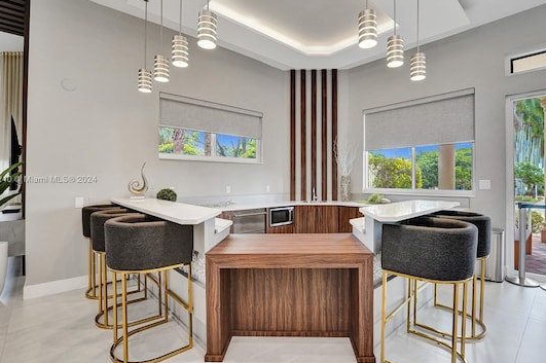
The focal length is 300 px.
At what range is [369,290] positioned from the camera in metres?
1.97

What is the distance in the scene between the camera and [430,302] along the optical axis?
2.88 m

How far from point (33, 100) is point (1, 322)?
2.14 m

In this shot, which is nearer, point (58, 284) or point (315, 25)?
point (58, 284)

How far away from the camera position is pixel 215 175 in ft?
15.7

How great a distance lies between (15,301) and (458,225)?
164 inches

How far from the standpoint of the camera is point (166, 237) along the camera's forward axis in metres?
2.10

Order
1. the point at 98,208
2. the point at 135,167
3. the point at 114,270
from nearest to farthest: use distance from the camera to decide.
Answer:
the point at 114,270
the point at 98,208
the point at 135,167

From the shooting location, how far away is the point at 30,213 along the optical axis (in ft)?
10.9

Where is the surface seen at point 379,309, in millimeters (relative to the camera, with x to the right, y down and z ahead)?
(802, 949, 2191)

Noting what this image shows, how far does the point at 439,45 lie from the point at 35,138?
17.0ft

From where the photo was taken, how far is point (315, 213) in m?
4.95

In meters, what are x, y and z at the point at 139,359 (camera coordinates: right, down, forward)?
(-0.91, 1.22, 2.13)

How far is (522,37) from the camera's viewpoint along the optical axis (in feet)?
11.2

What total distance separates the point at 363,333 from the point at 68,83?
12.7 ft

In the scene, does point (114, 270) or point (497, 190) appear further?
point (497, 190)

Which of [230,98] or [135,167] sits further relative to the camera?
[230,98]

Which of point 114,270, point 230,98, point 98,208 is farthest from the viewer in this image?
point 230,98

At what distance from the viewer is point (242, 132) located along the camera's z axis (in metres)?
5.12

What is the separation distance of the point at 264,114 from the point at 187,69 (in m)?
1.51

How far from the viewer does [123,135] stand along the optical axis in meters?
3.87

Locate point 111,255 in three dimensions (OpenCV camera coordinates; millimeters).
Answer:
(-1051, 484, 2057)

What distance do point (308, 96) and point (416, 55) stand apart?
128 inches
